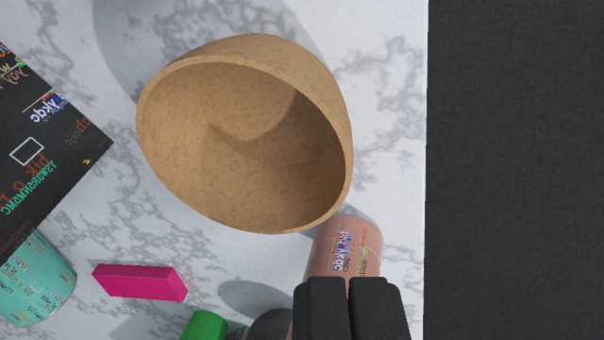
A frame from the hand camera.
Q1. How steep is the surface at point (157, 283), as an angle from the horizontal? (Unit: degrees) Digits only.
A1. 1

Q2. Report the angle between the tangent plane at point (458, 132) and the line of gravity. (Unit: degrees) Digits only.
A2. 90

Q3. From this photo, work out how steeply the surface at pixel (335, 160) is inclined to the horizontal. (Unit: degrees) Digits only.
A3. 74

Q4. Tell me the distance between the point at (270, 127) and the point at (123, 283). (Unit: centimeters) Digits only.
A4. 27.5

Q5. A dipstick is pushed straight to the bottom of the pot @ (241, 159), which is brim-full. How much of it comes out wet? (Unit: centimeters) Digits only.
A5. 5.1

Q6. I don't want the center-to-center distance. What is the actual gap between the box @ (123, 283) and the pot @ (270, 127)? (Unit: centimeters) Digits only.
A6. 17.5

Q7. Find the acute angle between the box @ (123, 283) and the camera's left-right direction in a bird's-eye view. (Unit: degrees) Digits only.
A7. 14

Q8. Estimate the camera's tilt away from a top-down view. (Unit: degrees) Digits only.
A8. 43

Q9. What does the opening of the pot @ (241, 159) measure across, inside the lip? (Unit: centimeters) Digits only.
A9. 11.6

